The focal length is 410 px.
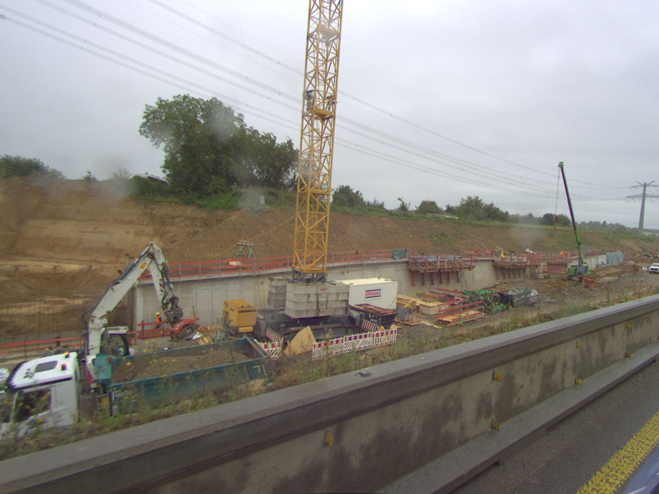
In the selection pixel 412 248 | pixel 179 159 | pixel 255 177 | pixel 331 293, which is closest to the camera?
pixel 331 293

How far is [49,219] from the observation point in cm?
4978

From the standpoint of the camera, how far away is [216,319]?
34.5m

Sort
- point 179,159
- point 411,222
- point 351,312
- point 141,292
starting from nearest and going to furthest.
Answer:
point 351,312
point 141,292
point 179,159
point 411,222

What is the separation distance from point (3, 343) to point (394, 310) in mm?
28750

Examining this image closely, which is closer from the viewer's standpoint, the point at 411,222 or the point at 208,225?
the point at 208,225

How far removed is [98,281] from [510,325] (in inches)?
1520

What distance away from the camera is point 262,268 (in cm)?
3675

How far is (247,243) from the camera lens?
4203cm

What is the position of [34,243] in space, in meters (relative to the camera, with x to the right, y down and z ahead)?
(-33.03, -0.35, 47.29)

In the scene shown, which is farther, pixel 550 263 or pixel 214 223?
pixel 550 263

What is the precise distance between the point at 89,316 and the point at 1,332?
19899 mm

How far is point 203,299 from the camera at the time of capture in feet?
112

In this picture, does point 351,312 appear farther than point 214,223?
No

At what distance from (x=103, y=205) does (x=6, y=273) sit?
1398 cm

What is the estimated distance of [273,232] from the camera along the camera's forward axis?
46091mm

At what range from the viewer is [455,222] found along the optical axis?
73.0 m

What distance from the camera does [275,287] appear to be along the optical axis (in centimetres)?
2741

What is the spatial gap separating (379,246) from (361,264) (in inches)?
322

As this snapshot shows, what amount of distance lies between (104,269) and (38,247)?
1012cm

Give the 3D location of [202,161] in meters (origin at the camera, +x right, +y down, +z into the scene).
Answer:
(-17.72, -11.54, 58.02)

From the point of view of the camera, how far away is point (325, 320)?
27612 mm

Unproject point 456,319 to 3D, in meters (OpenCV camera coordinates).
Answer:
(10.06, 5.50, 31.87)
